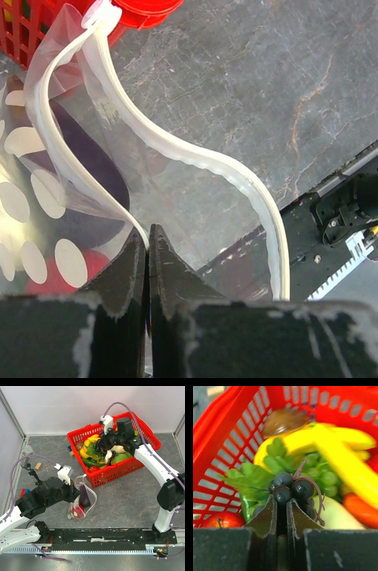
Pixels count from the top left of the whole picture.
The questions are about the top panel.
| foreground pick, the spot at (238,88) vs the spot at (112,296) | the spot at (112,296) |
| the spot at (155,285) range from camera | 8.4 centimeters |
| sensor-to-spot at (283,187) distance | 47.8 centimeters |
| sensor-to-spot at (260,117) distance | 47.2 centimeters |
